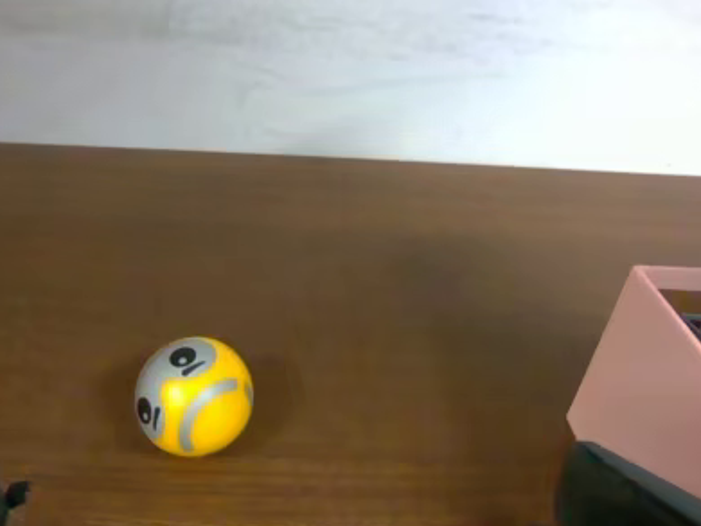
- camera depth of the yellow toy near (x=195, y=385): 274mm.
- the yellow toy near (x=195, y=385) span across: 57mm.
